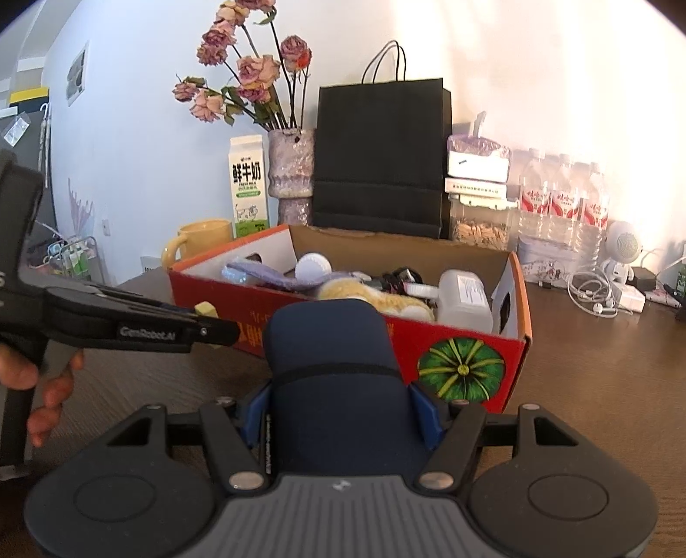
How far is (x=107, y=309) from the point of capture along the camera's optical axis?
10.7 cm

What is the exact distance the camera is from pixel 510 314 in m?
0.253

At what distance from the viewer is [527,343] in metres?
0.175

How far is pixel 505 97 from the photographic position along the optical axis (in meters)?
0.505

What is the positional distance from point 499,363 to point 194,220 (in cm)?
104.1

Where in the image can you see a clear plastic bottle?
[465,298]

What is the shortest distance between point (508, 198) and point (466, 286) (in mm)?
307

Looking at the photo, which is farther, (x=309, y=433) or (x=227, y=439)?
(x=309, y=433)

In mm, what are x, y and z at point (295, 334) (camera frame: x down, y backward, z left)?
(25, -144, 22)

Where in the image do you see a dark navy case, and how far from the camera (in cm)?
(333,370), 12.3 cm

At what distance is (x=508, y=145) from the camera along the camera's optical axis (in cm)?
53.8

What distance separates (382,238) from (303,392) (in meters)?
0.339

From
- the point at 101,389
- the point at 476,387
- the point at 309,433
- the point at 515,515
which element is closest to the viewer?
the point at 515,515

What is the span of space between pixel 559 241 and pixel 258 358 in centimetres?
54.9

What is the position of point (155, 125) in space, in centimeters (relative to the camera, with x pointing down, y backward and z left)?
(-58.9, -95.5, 68.7)

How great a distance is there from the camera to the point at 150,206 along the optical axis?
3.609ft

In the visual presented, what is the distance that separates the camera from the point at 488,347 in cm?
18.2

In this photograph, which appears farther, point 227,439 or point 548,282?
point 548,282

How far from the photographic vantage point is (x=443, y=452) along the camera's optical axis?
0.063 metres
